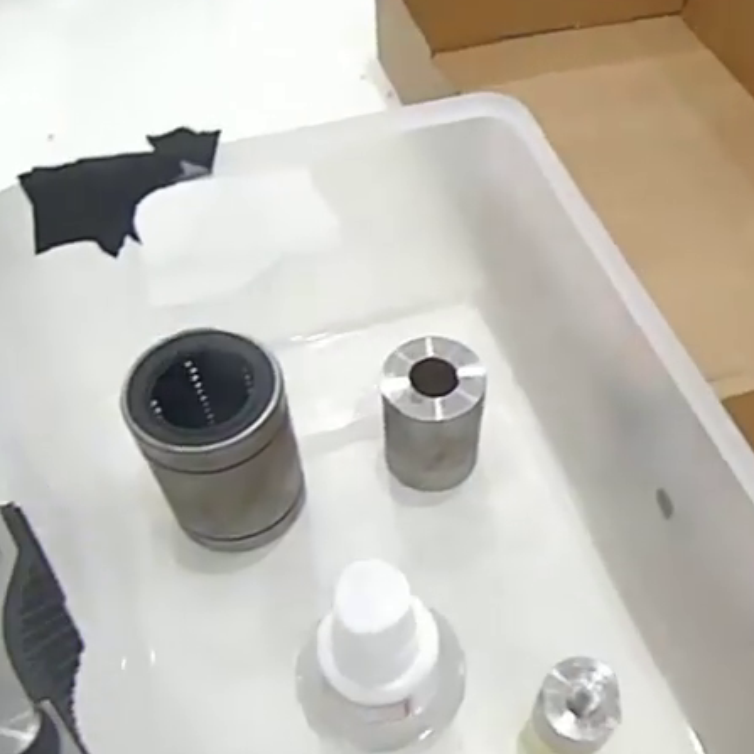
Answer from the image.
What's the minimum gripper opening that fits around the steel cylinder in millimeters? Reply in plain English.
36 millimetres
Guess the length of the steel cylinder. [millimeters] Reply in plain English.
Maybe 61 millimetres.
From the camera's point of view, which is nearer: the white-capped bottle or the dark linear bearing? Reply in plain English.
The white-capped bottle, I think.
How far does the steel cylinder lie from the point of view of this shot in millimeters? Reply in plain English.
It's roughly 282 millimetres from the lens.
